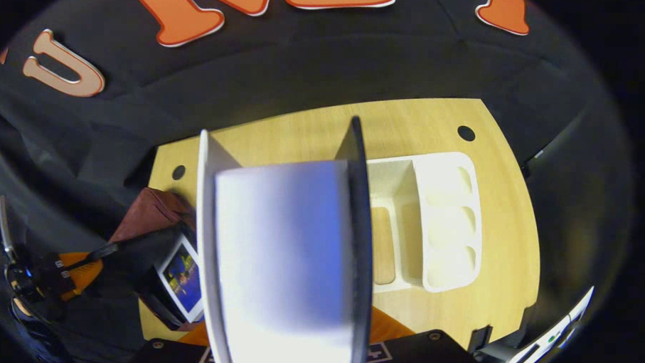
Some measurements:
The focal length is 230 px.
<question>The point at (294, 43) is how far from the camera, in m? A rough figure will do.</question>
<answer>around 0.37 meters</answer>
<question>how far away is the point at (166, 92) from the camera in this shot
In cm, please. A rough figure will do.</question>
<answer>around 42 centimeters</answer>
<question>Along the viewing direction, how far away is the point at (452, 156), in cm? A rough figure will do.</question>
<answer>around 31 centimeters</answer>
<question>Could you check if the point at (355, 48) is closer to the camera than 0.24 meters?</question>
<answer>no</answer>
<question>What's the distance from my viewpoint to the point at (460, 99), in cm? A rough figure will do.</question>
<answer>around 62 centimeters</answer>
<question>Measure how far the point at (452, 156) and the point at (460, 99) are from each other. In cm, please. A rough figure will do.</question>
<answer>around 49 centimeters</answer>
